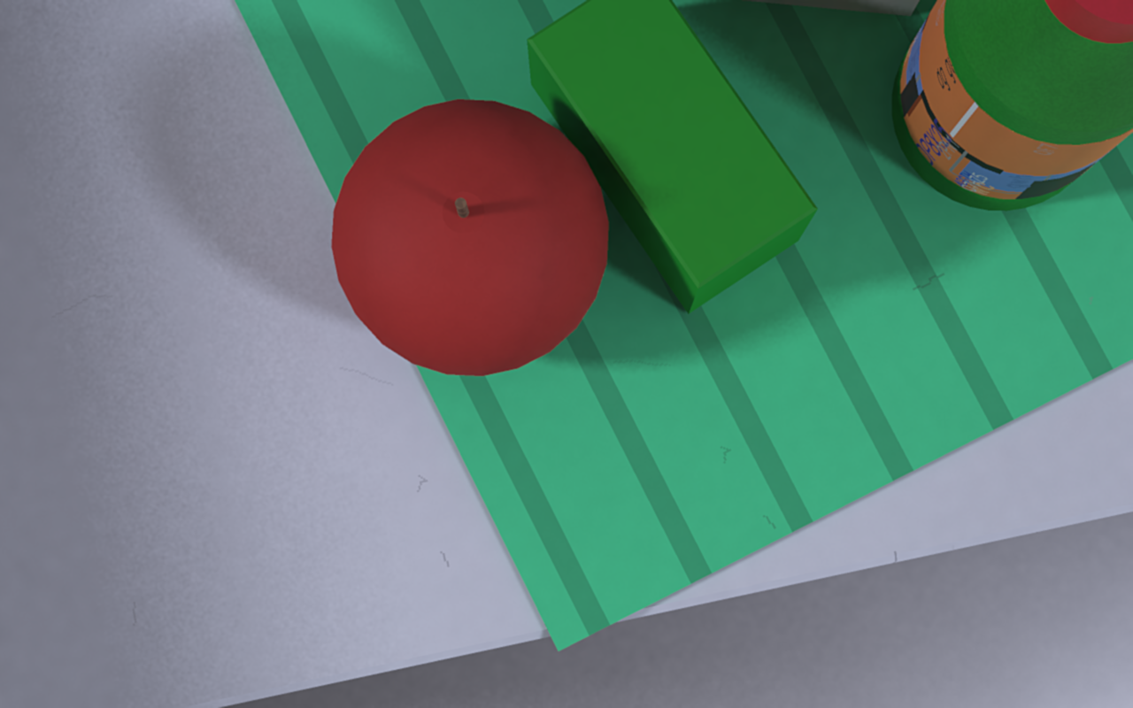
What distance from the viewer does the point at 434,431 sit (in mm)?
492

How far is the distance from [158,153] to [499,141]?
0.355ft

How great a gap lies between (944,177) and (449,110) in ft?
0.417

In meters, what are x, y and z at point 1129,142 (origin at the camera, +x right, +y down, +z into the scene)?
(0.145, -0.054, 0.499)

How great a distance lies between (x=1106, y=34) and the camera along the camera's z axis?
38.5 centimetres

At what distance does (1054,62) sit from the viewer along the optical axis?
15.75 inches

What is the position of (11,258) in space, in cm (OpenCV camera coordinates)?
(-14.3, -2.4, 49.8)

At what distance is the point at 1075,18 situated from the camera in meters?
0.384

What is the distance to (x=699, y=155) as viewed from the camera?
45.6cm

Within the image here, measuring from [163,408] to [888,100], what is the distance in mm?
202

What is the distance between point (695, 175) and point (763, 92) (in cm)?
5.7

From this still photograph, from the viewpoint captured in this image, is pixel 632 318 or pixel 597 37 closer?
pixel 597 37

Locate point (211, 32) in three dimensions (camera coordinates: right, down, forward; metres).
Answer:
(-0.093, -0.084, 0.505)

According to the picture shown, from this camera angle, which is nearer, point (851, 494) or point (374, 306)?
point (374, 306)

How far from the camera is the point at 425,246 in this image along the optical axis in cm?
43.6

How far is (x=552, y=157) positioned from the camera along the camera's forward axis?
1.463 ft

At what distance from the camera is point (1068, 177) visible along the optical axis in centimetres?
46.5

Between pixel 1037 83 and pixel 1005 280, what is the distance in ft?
0.319

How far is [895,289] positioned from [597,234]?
0.088 m

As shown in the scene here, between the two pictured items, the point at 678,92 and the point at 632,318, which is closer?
the point at 678,92

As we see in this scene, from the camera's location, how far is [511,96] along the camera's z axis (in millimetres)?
501
